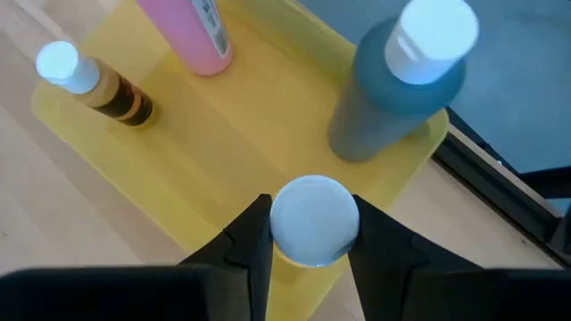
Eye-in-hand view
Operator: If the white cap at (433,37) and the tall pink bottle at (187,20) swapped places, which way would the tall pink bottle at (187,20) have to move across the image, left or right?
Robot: Right.
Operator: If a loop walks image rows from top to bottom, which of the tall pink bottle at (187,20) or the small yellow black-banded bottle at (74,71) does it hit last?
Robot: The small yellow black-banded bottle.
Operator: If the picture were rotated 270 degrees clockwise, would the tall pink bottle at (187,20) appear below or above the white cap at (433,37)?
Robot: Below.
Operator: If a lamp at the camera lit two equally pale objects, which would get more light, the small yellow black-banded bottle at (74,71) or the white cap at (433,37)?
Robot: The white cap.
